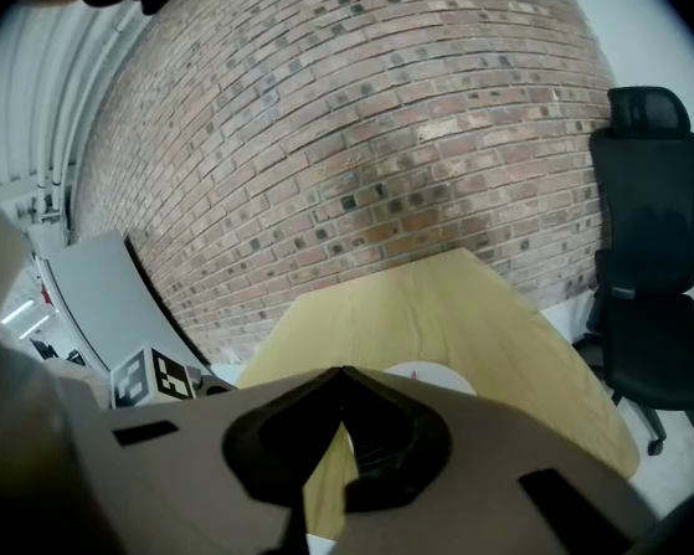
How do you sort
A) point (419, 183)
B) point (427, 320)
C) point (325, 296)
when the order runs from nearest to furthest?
1. point (427, 320)
2. point (419, 183)
3. point (325, 296)

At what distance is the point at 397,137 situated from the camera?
17.30 inches

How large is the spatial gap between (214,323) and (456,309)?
1.151 metres

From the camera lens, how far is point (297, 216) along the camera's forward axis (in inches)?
23.07

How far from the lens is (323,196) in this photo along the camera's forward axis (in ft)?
1.791

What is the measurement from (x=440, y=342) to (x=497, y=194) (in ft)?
1.652

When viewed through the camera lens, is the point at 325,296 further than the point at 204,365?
No

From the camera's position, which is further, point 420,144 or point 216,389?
point 420,144

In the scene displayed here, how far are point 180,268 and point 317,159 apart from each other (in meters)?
0.894

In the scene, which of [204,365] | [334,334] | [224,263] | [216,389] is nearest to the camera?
[216,389]

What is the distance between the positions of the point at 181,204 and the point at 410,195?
0.917 metres

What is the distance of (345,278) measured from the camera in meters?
0.661

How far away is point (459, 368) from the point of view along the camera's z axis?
0.219m

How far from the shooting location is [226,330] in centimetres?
92.4

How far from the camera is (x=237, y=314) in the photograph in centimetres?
84.2

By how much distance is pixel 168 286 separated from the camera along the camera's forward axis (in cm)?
86.9

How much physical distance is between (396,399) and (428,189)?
22.24 inches

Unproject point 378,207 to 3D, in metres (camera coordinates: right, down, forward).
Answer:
(0.094, -0.209, 0.538)

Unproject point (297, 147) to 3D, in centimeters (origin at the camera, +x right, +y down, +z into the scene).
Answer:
(-14.8, -39.5, 48.5)

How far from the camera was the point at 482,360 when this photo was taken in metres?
0.212

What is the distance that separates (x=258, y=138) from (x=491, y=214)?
2.533 ft

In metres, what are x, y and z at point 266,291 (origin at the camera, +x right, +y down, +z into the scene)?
(-0.339, 0.058, 0.745)

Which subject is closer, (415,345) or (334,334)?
(415,345)
